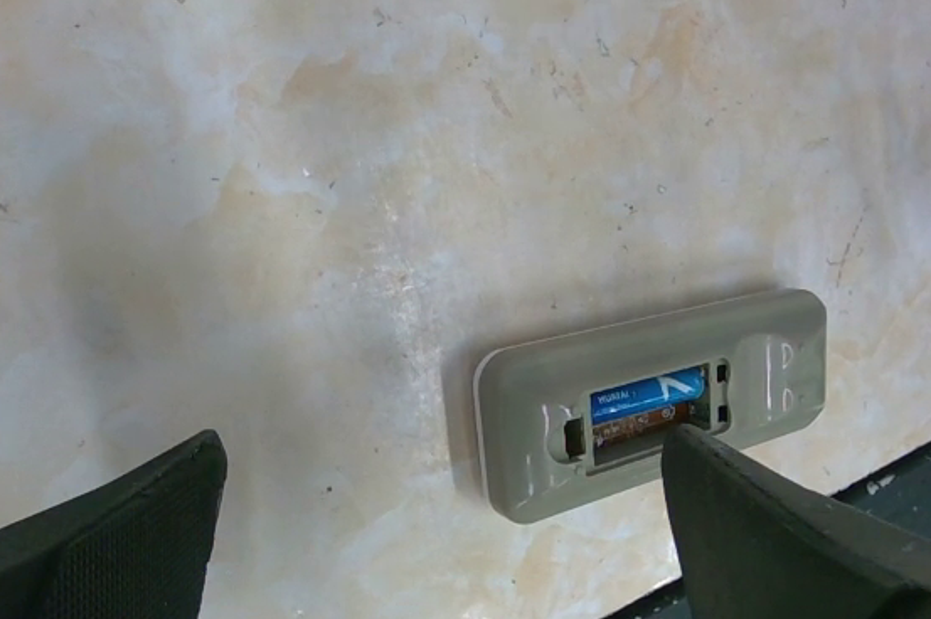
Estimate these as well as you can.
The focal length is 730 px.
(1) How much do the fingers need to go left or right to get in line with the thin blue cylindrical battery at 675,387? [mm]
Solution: Right: 67 millimeters.
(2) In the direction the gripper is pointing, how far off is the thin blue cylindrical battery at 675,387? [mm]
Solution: ~48 millimeters.
